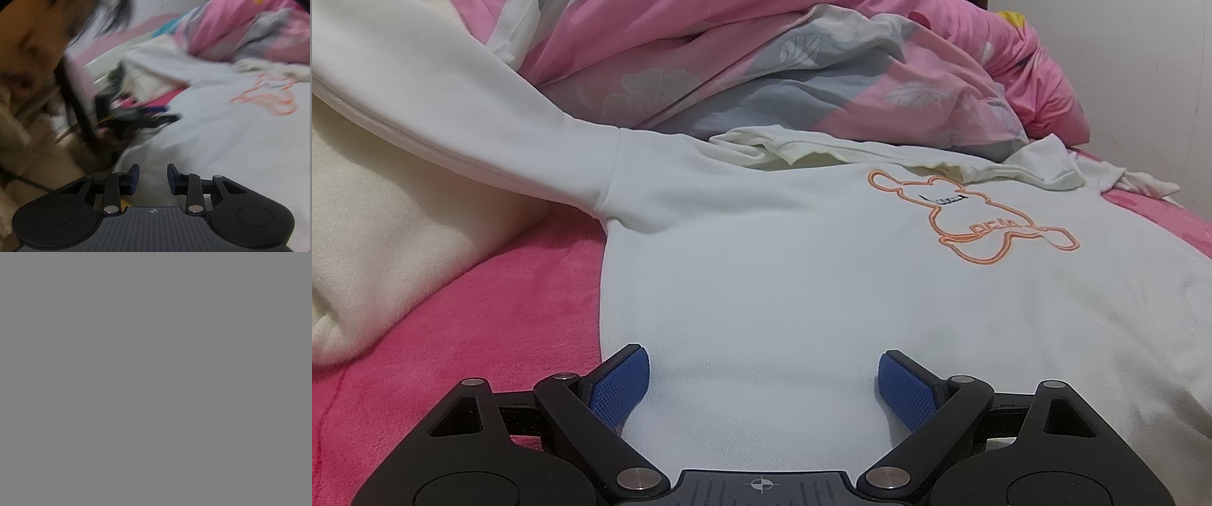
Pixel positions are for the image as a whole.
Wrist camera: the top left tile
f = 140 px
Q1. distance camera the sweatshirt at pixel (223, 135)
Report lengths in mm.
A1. Around 183 mm

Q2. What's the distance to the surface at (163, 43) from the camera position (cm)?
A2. Around 53.5 cm

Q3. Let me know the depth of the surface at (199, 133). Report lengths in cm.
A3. Around 21.2 cm

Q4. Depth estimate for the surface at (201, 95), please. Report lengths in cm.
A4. Around 32.6 cm

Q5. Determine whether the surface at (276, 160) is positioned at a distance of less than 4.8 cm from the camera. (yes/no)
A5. No

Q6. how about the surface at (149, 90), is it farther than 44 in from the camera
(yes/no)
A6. No

